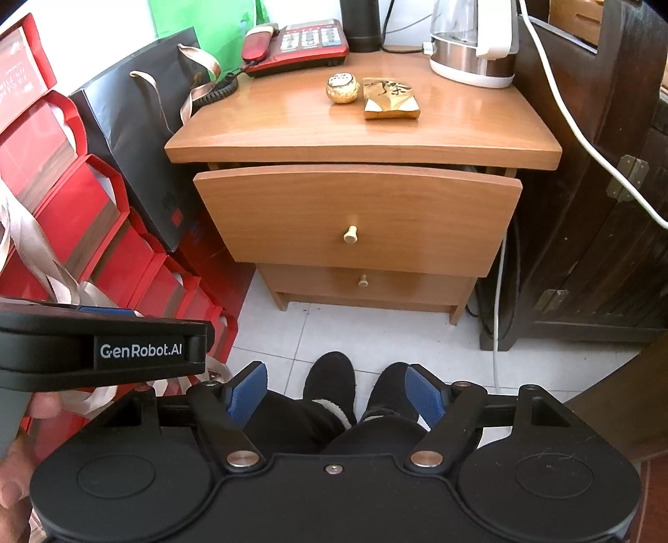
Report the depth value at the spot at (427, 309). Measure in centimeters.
64.3 cm

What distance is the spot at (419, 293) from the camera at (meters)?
0.540 m

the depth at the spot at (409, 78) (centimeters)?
33.4 cm

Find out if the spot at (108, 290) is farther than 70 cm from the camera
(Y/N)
N

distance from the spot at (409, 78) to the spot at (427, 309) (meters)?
0.456 m

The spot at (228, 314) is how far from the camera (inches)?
25.2 in

